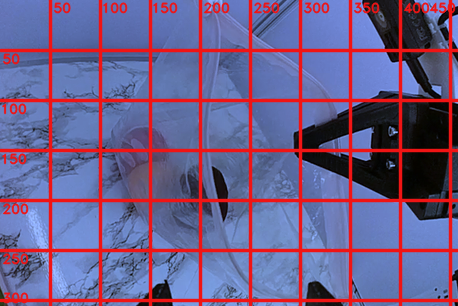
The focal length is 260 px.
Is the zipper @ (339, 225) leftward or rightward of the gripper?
right
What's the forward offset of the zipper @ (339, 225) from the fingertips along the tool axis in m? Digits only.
0.075
